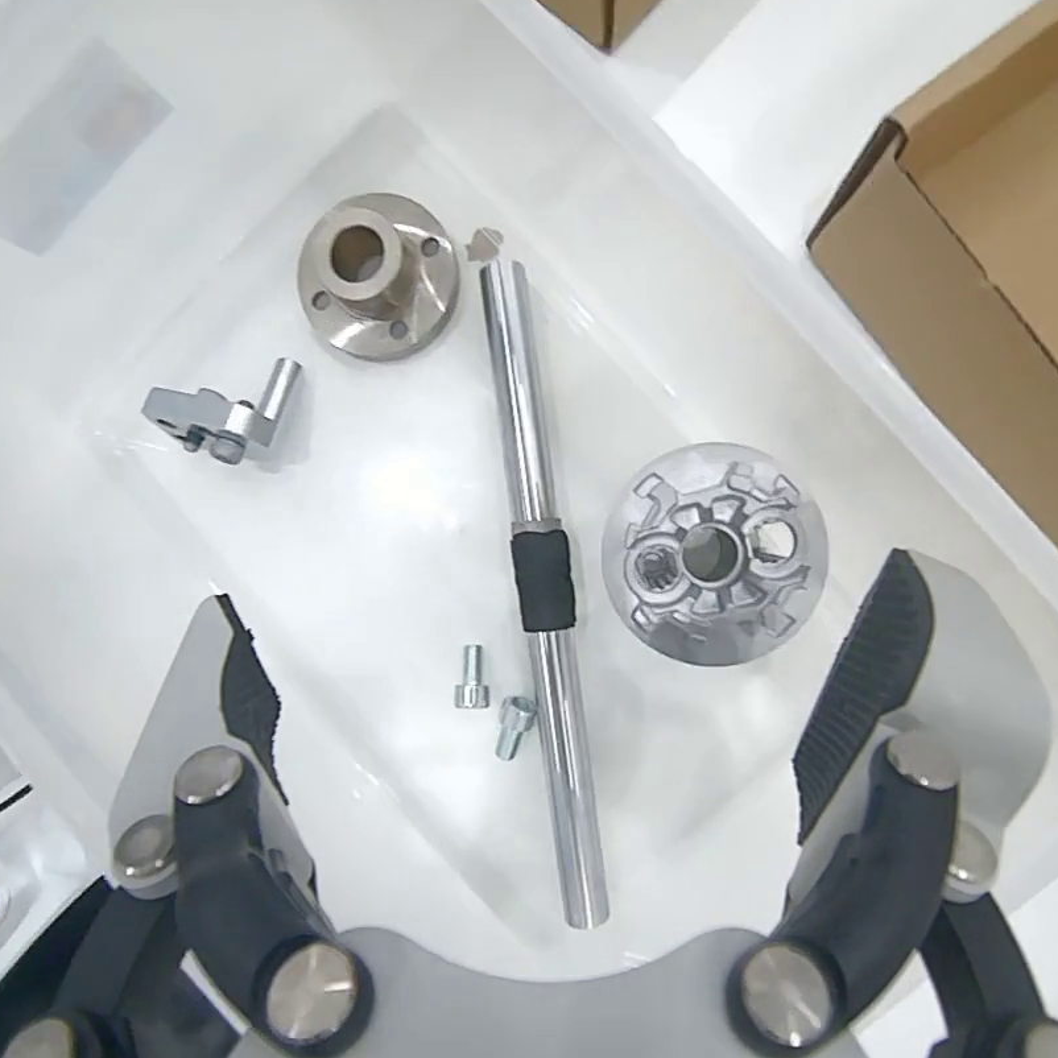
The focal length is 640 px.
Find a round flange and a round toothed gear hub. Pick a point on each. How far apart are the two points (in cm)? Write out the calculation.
Round flange: at (379, 272), depth ≈ 20.5 cm
Round toothed gear hub: at (713, 544), depth ≈ 16.5 cm
Difference in the image plane ≈ 13.2 cm
Depth difference = 20.5 - 16.5 = 4.0 cm
Total distance = sqrt(difference in the image plane^2 + depth difference^2) = sqrt(13.2^2 + 4.0^2) = 13.8 cm
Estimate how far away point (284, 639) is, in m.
0.23
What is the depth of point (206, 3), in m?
0.23
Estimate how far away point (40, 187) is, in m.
0.23
